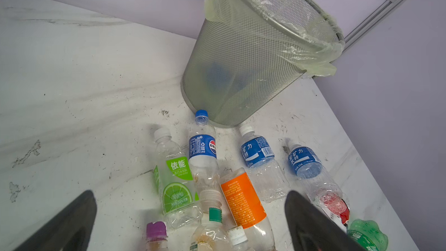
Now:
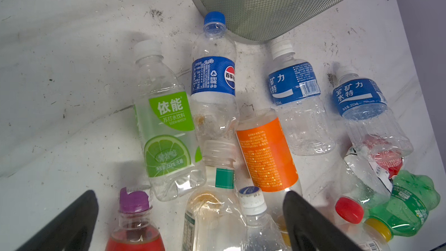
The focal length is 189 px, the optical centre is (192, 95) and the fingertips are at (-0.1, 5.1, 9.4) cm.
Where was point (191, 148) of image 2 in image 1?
[192, 191]
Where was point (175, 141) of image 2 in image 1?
[182, 186]
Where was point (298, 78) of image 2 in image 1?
[259, 145]
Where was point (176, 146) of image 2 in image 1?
[183, 190]
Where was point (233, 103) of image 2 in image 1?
[216, 163]
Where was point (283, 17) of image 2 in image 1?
[240, 111]
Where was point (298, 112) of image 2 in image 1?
[263, 170]
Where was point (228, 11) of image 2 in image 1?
[208, 108]
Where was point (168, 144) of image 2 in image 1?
[178, 188]
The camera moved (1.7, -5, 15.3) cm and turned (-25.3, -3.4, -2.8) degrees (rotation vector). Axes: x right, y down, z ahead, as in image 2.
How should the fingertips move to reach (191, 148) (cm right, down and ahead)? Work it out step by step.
In image 1: (192, 191)
Lens distortion: small, but non-square pixels can throw off triangulation
Estimated depth: about 19.7 cm
Right of the camera: about 0.0 cm
Down from the camera: about 5.3 cm
Offset = (right, down, depth) - fingertips = (0.0, 5.3, 19.7) - (-0.1, 5.1, 9.4) = (0.1, 0.2, 10.3) cm
Between the fingers? no
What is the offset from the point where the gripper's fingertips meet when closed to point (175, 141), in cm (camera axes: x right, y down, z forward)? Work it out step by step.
In image 1: (182, 186)
Lens distortion: small, but non-square pixels can throw off triangulation
Estimated depth: about 19.2 cm
Right of the camera: about -1.7 cm
Down from the camera: about 4.5 cm
Offset = (right, down, depth) - fingertips = (-1.7, 4.5, 19.2) - (-0.1, 5.1, 9.4) = (-1.6, -0.6, 9.8) cm
Between the fingers? no
